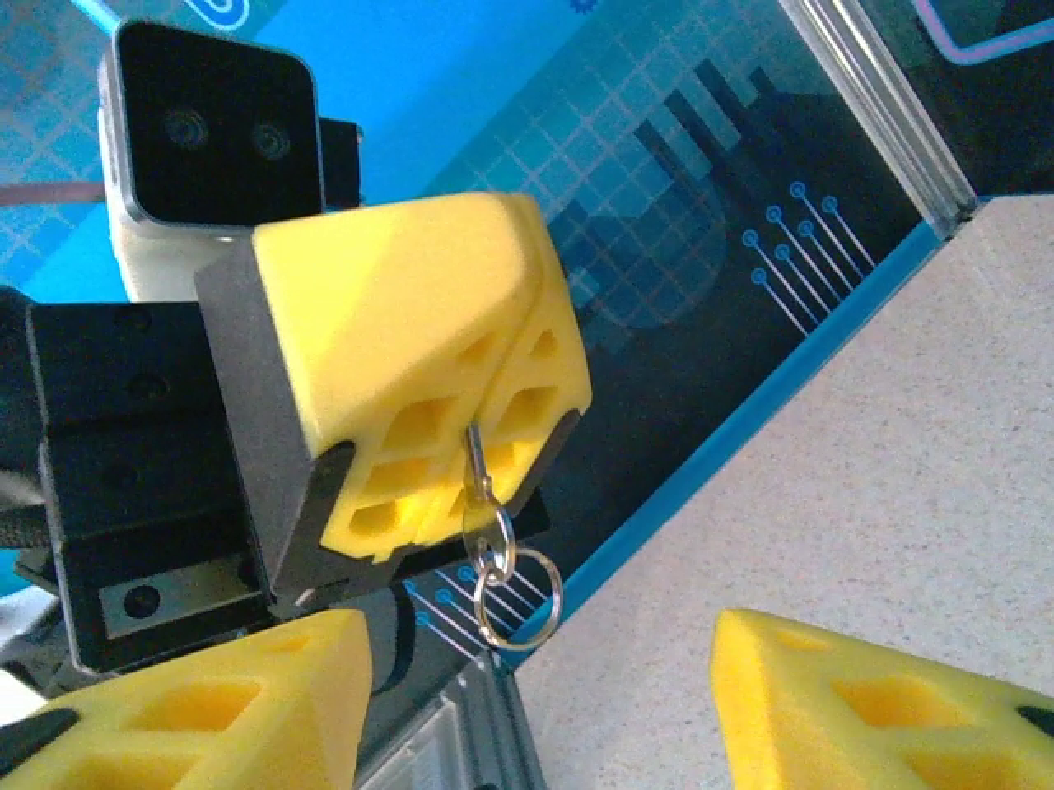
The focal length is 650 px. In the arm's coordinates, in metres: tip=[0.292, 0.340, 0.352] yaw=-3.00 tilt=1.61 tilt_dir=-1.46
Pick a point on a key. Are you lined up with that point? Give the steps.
Key: pixel (480, 463)
Where the gripper would land if it went straight down: (539, 641)
Gap right in the image ≈ 0.006 m (measured in the arm's xy plane; from this camera angle, the point appears left of the landing spot)
Gap up in the image ≈ 0.019 m
Image right, in the arm's axes = (cos(yaw), sin(yaw)) = (cos(-3.00), sin(-3.00)) = (-0.990, -0.141)
Image up, in the arm's axes = (-sin(yaw), cos(yaw)) = (0.141, -0.990)
Move = gap right × image right + gap up × image up = 0.006 × (-0.990, -0.141) + 0.019 × (0.141, -0.990) = (-0.003, -0.020) m
Target = tip + move = (0.292, 0.340) + (-0.003, -0.020) = (0.289, 0.320) m
Length of the move = √((-0.003)² + (-0.020)²) = 0.02022 m
Lined up (within 0.02 m)? 0.02022 ≥ 0.02, so no
